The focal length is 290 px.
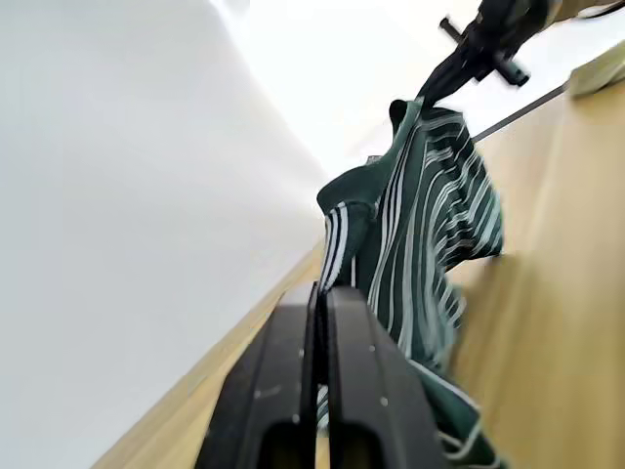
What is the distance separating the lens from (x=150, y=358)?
24.93 inches

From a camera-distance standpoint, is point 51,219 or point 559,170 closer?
point 559,170

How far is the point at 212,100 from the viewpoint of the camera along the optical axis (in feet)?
2.771

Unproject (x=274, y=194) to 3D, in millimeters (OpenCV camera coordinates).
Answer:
(-130, -181, 909)

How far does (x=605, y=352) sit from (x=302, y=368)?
0.804ft

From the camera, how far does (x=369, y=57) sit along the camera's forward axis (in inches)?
33.65

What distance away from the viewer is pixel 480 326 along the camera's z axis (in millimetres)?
286

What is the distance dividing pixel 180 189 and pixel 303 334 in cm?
78.2

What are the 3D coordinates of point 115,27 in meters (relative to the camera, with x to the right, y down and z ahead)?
(-0.498, -0.559, 0.723)

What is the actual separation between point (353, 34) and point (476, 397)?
0.952 meters

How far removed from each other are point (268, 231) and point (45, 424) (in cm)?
61.8

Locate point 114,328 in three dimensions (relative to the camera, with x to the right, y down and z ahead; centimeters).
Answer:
(-41.6, 15.5, 61.0)

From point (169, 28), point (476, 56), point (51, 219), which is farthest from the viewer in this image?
point (169, 28)

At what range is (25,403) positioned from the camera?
20.20 inches

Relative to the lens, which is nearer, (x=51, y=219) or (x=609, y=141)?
(x=609, y=141)

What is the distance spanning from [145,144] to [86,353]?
1.588 feet

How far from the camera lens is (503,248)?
1.138ft

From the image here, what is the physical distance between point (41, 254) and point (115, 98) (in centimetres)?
39.9

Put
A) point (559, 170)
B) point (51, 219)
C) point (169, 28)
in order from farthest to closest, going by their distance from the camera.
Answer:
point (169, 28) → point (51, 219) → point (559, 170)

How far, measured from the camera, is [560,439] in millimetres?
178

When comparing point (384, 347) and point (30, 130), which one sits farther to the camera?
point (30, 130)

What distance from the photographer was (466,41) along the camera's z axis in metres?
0.319

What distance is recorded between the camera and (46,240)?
56.9 cm
